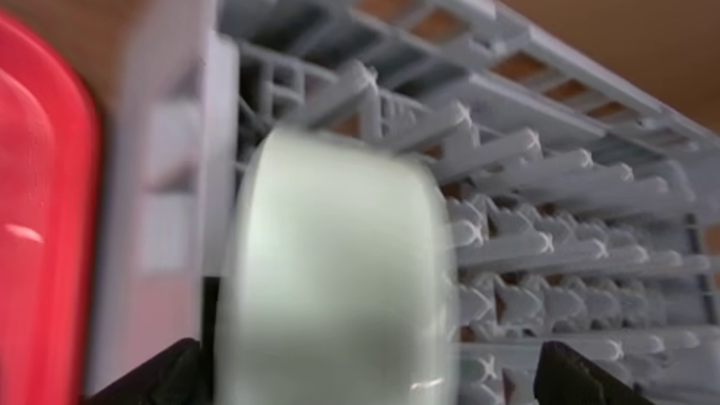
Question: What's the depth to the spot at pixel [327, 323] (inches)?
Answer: 4.2 in

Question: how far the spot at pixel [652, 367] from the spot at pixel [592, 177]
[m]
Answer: 0.208 m

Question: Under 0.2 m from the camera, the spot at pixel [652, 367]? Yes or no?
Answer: No

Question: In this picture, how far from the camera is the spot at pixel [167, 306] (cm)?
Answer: 12.9 cm

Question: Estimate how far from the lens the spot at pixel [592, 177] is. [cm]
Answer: 32.2 cm

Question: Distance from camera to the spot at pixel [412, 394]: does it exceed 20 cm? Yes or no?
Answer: No

